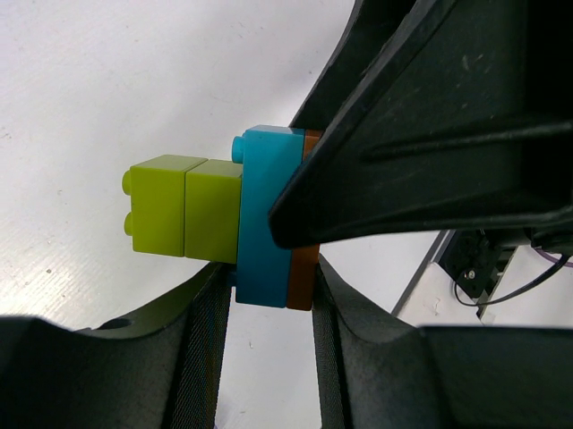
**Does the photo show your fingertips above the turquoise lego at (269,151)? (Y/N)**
N

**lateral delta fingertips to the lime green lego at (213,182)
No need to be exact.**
left by 2 cm

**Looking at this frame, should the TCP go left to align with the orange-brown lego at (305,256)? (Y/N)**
N

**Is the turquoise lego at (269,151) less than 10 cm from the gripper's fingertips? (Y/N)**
Y

